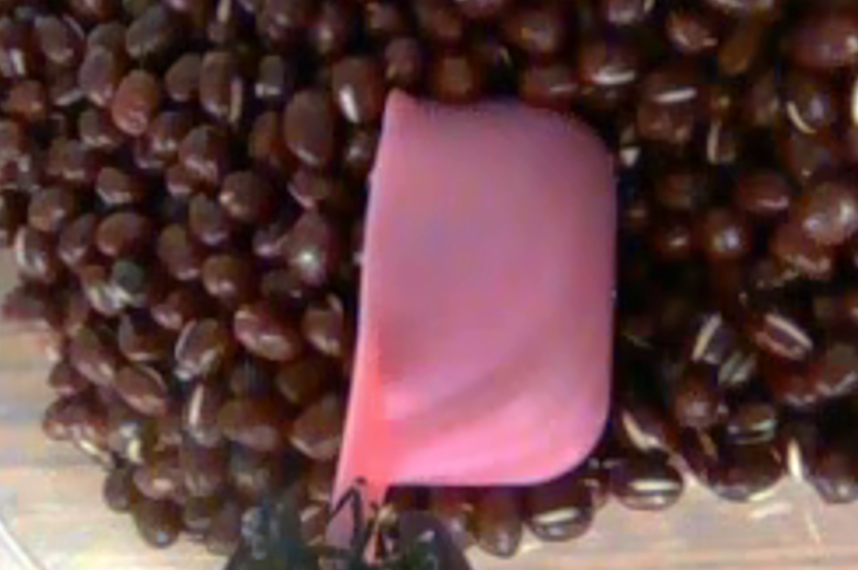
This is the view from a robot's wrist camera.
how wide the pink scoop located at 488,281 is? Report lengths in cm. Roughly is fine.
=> 2 centimetres
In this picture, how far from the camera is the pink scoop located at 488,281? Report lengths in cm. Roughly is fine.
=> 10 centimetres
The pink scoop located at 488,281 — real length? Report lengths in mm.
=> 36 millimetres
